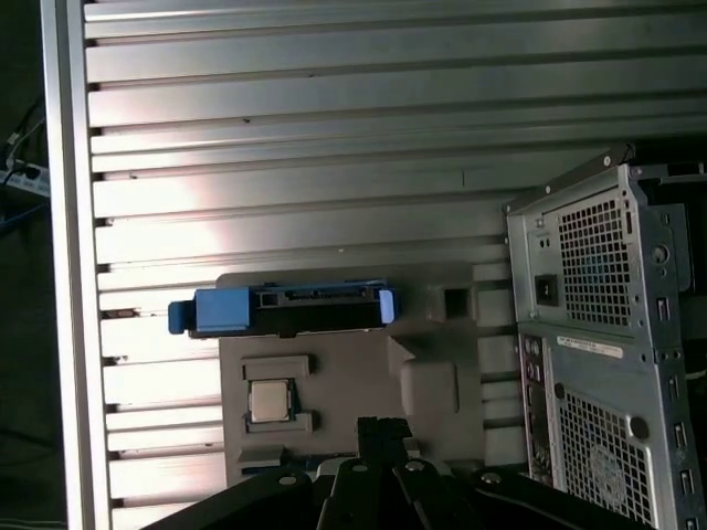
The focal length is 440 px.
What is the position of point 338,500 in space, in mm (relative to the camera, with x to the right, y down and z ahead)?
(-3, 50, 95)

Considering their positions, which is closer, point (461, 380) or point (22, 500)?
point (461, 380)

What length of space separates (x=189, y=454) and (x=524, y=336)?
0.983ft

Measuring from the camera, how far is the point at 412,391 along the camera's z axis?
0.760 feet

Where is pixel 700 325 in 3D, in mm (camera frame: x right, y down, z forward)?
(180, 28, 223)

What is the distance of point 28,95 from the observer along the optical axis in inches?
47.71

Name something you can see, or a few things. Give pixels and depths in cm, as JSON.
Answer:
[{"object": "disk", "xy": [289, 310], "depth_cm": 22.2}]

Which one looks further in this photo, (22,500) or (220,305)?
(22,500)

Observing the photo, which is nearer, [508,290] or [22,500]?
[508,290]

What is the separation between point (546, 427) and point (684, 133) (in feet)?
0.964

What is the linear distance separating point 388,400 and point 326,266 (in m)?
0.125

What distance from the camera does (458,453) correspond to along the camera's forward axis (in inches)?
14.48

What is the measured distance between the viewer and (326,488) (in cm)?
11.1

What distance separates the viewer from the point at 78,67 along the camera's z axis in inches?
14.94

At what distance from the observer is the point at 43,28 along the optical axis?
0.381m

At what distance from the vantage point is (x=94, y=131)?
38.2cm

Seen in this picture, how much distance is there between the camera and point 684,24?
1.297 feet

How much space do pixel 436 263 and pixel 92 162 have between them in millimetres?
314
